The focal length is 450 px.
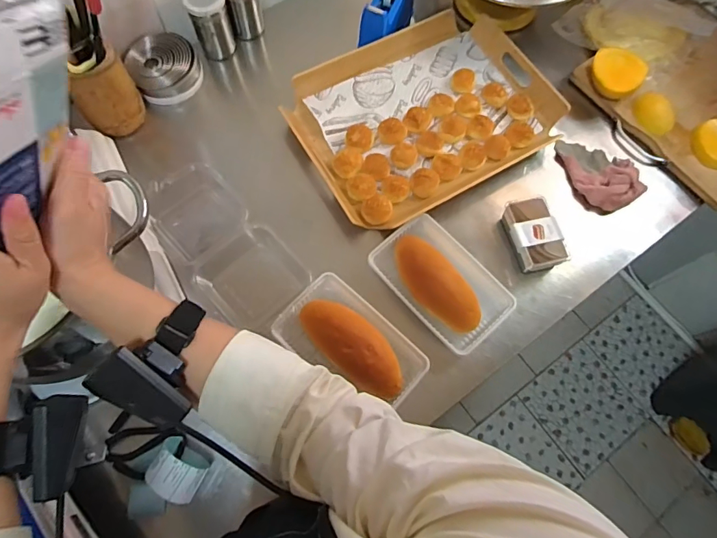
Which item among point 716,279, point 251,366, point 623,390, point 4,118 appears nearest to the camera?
point 4,118

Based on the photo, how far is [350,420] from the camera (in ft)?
1.081

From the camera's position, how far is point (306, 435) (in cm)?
33.3

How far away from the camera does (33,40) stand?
0.258m

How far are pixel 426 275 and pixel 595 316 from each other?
110.1 centimetres

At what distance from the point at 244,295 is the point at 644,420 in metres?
1.311

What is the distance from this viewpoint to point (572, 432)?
135.5 cm

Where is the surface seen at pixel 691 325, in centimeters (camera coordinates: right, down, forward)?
(101.3, 17.1, 137.6)

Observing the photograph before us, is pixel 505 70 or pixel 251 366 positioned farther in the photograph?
pixel 505 70

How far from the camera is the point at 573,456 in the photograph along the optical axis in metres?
1.328

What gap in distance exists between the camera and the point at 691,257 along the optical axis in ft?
4.299

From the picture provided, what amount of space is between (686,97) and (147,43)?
0.968 meters

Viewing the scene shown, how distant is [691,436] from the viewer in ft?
4.380

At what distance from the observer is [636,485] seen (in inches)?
51.21

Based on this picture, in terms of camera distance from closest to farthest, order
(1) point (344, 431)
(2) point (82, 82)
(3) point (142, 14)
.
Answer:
(1) point (344, 431) → (2) point (82, 82) → (3) point (142, 14)

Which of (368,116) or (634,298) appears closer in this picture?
(368,116)

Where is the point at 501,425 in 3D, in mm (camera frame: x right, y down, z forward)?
(427, 467, 1349)

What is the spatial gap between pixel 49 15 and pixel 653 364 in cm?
167.6

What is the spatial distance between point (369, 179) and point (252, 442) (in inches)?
19.11

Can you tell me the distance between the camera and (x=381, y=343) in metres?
0.612

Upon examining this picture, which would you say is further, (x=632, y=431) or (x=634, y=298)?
(x=634, y=298)

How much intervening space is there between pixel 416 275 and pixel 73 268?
44.4 centimetres

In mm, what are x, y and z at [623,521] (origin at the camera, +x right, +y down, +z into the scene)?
(735, 700, 1257)
